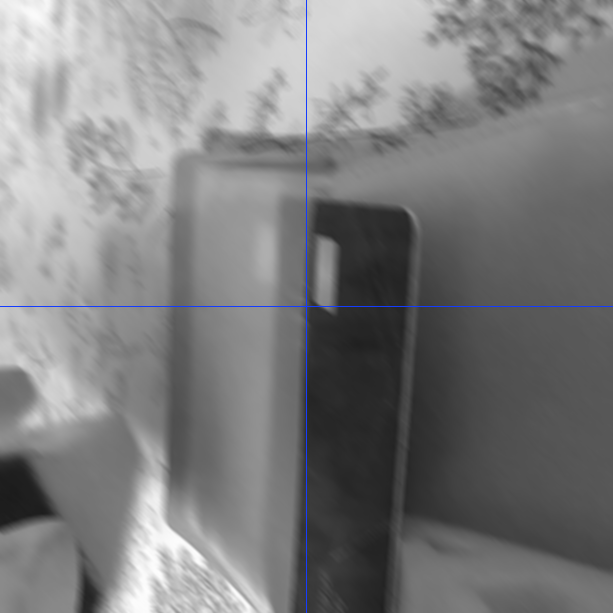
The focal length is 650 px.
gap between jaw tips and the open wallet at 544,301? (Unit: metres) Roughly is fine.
0.05 m.

